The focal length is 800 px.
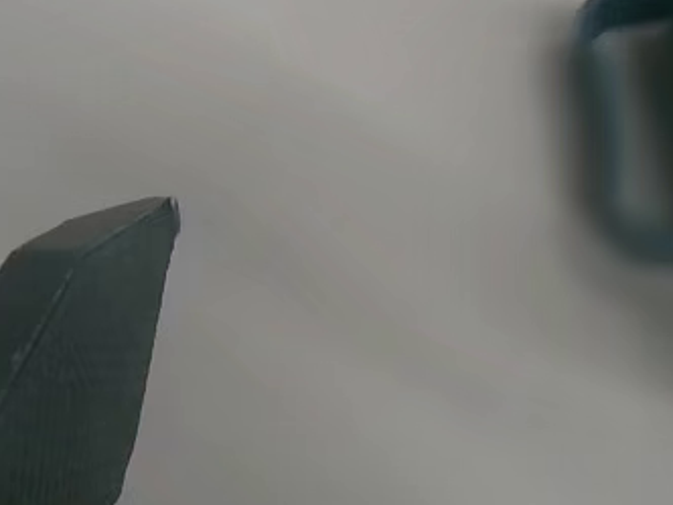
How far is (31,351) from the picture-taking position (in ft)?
0.21

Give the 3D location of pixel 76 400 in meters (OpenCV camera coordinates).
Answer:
(-0.023, 0.013, 0.074)

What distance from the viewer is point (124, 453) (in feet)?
0.28

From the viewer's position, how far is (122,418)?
8.5cm

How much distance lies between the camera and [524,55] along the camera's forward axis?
175 millimetres

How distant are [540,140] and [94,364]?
0.382 ft

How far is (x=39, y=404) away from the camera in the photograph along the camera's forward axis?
0.07 metres

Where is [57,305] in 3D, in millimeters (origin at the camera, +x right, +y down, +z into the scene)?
(-23, 4, 69)

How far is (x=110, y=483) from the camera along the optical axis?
0.08m

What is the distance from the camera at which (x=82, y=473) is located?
75 mm

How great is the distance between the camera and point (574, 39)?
0.18 metres

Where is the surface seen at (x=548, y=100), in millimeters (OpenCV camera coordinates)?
(47, -34, 174)

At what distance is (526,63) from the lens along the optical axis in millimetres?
174
